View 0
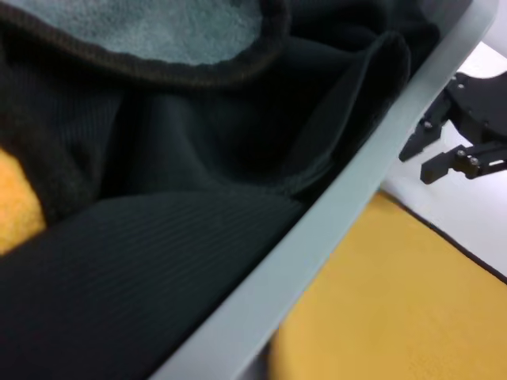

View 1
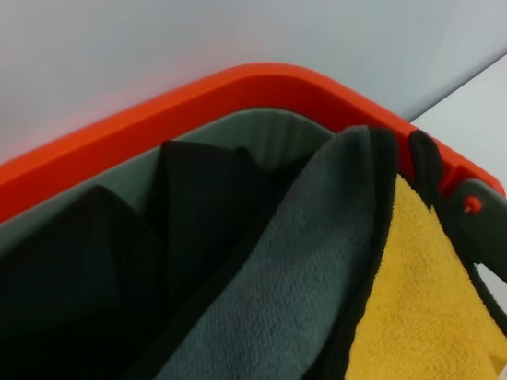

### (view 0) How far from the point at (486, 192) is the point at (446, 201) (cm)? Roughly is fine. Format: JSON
{"result_cm": 7}

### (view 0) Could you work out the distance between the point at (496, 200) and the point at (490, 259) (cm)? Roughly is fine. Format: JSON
{"result_cm": 9}

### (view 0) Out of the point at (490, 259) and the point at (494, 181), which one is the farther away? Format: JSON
{"result": "point at (494, 181)"}

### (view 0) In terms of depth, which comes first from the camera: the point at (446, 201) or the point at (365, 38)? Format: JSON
{"result": "point at (365, 38)"}

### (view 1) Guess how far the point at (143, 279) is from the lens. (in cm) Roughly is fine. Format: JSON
{"result_cm": 23}

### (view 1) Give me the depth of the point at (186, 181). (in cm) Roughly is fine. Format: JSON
{"result_cm": 26}

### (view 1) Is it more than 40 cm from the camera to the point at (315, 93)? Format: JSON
{"result": false}

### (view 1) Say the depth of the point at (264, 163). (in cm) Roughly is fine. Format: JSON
{"result_cm": 30}

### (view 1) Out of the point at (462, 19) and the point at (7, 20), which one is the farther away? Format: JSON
{"result": "point at (462, 19)"}

